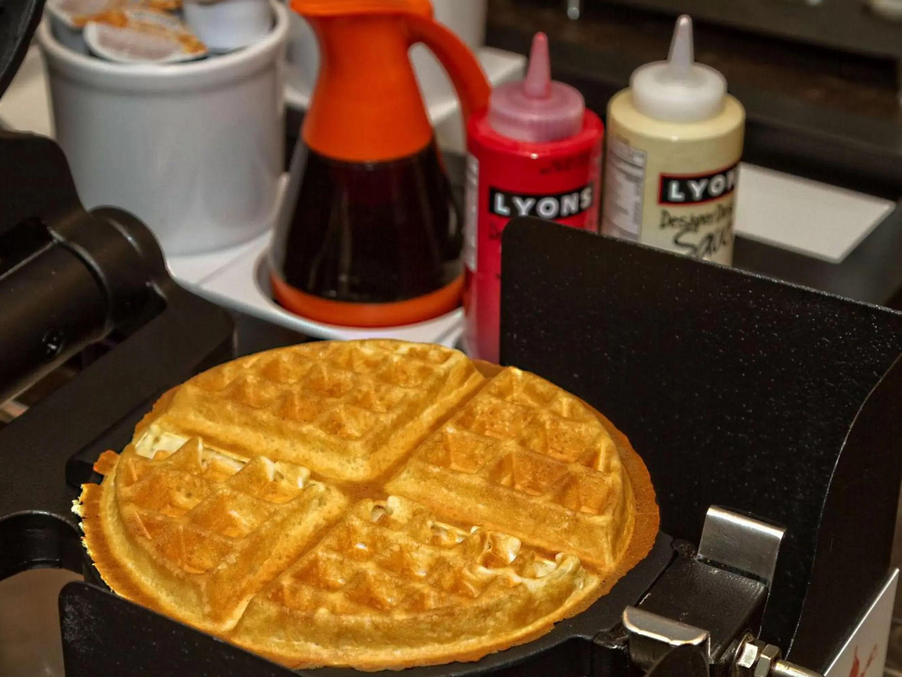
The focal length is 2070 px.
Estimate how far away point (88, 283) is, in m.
0.90
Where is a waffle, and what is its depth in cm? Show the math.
Position in the image: (370, 506)
Opposite edges: (74, 506), (655, 506)
Size in pixels = 655 − 74 = 581 px
Physical size ≈ 22.6 cm
Distance from the camera = focal length × physical size / size in pixels = 2070 × 22.6 / 581 = 80.5 cm
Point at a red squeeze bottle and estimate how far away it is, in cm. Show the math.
Position in the image: (522, 181)
Opposite edges: (469, 351), (547, 39)
Size in pixels = √((547 − 469)² + (351 − 39)²) = 322 px
Physical size ≈ 15.3 cm
Distance from the camera = focal length × physical size / size in pixels = 2070 × 15.3 / 322 = 98.4 cm
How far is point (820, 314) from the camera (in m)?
0.82
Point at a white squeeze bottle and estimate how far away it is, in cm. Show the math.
Position in the image: (673, 156)
Opposite edges: (673, 251), (682, 15)
Size in pixels = √((682 − 673)² + (251 − 15)²) = 236 px
Physical size ≈ 11.2 cm
Distance from the camera = focal length × physical size / size in pixels = 2070 × 11.2 / 236 = 98.2 cm
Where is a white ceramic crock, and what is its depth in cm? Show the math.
Position in the image: (177, 138)
Opposite edges: (51, 103), (282, 165)
Size in pixels = √((282 − 51)² + (165 − 103)²) = 239 px
Physical size ≈ 12.6 cm
Distance from the camera = focal length × physical size / size in pixels = 2070 × 12.6 / 239 = 109.1 cm
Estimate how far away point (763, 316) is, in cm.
83.4
